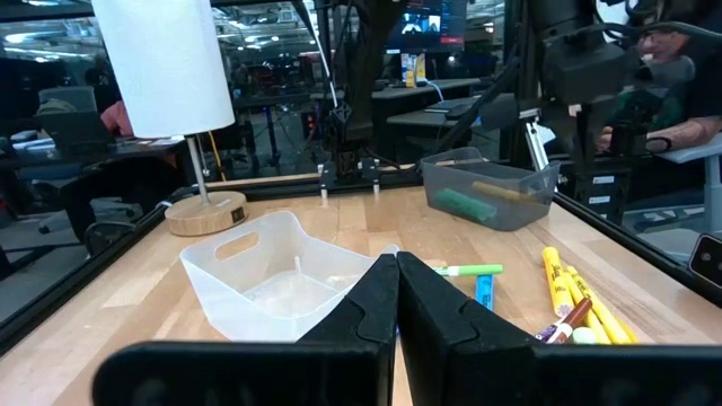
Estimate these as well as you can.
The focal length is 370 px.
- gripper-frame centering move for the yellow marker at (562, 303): right 187 mm; down 159 mm
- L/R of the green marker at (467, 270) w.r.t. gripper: right
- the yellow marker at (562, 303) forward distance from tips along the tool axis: 211 mm
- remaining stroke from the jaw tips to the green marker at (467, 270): 268 mm
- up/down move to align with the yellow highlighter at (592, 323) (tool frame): down 159 mm
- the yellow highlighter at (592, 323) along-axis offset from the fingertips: 182 mm
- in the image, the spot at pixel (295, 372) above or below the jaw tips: below
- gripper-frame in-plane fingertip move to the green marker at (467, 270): right 106 mm; down 153 mm
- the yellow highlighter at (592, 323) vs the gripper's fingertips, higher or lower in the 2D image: lower
